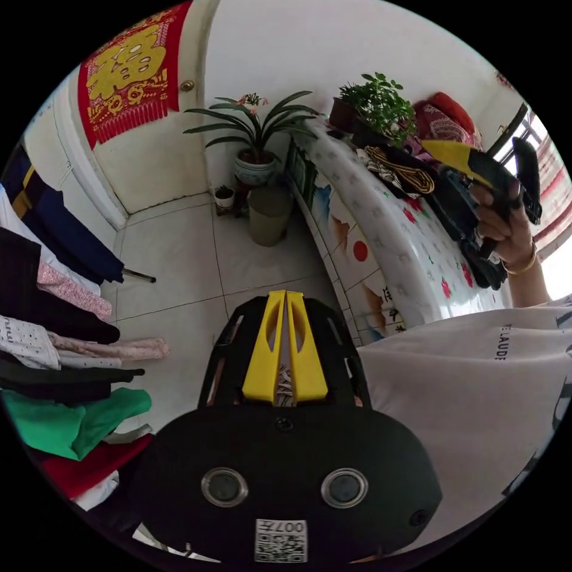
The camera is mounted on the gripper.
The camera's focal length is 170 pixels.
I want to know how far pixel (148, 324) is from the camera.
896 mm

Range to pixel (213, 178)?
1057 mm

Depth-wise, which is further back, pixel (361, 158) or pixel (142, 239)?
pixel (142, 239)

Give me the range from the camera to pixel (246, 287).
1094 mm

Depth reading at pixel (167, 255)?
1080 mm

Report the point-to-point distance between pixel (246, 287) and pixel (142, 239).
1011 mm

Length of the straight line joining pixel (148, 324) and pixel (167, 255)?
519 mm

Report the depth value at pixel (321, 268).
1224 mm

